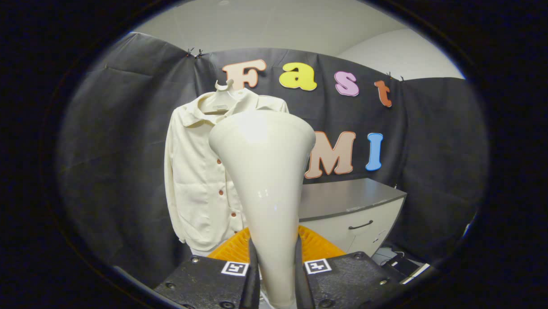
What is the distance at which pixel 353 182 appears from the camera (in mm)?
631

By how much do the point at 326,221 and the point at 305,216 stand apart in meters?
0.075

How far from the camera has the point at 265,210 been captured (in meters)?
0.096

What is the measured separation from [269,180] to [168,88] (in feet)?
2.831

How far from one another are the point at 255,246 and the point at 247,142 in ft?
0.315

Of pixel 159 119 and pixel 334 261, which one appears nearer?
pixel 334 261

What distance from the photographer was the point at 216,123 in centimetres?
37.8

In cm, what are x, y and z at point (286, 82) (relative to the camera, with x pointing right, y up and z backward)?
(7.0, 48.8, -75.2)

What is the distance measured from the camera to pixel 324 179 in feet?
2.690

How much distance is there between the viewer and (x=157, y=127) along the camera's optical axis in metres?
0.515

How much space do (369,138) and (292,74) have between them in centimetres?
67.4

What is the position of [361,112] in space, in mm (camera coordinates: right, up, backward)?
(567, 326, -782)

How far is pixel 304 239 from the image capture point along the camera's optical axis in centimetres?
9.7

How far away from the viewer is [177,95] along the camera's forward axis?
1.979 ft

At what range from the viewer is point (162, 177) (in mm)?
504

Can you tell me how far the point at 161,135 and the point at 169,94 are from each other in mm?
277

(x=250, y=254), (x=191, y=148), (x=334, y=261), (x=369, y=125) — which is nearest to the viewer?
(x=334, y=261)

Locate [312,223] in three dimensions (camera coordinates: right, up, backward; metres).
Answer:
(0.111, -0.231, -0.368)

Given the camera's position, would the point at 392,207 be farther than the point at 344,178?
No

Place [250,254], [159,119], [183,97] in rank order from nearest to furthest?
[250,254]
[159,119]
[183,97]

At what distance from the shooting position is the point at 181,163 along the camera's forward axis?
1.249 feet

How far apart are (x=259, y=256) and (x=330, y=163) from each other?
802 millimetres

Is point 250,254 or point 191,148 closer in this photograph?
point 250,254
